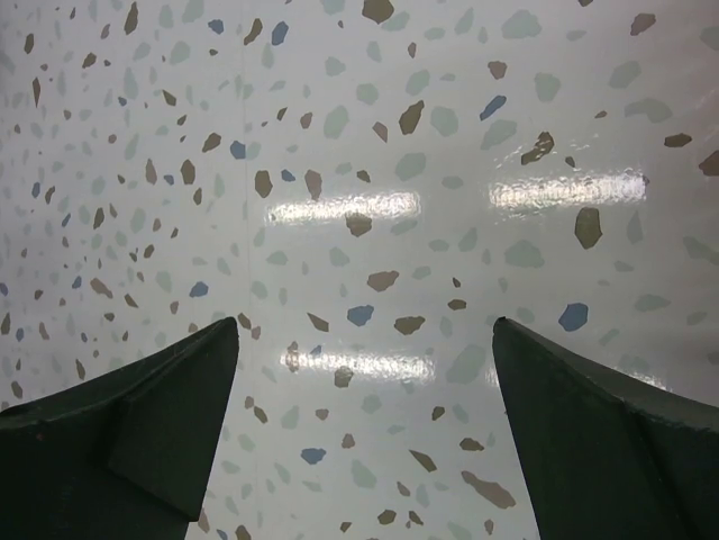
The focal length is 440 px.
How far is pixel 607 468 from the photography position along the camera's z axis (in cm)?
7.8

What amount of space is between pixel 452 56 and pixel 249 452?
0.29 m

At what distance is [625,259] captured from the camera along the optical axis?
213 mm

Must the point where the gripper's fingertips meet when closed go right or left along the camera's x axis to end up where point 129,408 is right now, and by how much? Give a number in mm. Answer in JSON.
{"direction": "left", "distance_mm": 43}

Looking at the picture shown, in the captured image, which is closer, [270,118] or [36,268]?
[270,118]

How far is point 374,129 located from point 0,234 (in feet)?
1.37

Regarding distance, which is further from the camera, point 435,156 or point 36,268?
point 36,268

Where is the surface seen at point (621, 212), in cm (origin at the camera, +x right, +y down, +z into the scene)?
(12.3, -3.1, 21.2)

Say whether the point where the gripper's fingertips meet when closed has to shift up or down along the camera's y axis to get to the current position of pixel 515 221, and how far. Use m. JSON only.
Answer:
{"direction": "up", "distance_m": 0.047}

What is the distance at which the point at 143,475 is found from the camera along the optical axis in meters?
0.09

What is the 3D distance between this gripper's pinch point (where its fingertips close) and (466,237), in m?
0.12

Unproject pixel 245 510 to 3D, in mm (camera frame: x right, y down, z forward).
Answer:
(-90, 171, 322)

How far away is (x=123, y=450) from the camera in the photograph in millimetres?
80

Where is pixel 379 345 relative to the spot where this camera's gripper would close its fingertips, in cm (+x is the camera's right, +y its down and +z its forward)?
(0.8, 2.4, 12.1)

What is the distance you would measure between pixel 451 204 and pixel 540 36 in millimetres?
95

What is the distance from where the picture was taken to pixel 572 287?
8.79 inches

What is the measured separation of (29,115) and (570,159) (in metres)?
0.47

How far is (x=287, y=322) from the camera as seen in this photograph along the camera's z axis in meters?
0.30

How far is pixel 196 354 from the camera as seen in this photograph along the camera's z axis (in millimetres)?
112

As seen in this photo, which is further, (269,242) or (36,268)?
(36,268)

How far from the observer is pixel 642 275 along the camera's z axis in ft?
0.69

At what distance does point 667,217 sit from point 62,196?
1.514 feet

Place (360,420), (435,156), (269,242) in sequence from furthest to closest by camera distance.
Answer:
(269,242), (360,420), (435,156)

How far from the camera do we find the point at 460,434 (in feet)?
0.82

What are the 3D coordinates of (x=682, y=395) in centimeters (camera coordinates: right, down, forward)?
(14.8, 5.6, 20.5)

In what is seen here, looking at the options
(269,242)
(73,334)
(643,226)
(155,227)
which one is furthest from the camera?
(73,334)

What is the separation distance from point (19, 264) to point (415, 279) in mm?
409
